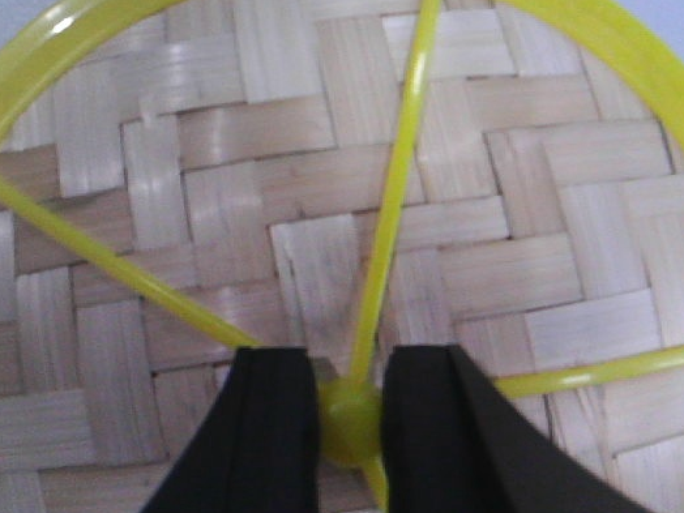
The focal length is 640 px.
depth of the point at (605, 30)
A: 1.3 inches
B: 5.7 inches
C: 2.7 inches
B: 5.7 inches
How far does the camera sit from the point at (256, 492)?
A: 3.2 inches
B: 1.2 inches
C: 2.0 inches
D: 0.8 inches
A: 3.2 inches
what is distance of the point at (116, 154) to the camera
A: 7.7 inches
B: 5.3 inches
B: 5.3 inches
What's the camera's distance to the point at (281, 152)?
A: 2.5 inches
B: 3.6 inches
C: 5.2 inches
C: 5.2 inches
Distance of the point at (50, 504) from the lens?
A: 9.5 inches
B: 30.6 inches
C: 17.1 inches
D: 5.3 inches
D: 5.3 inches
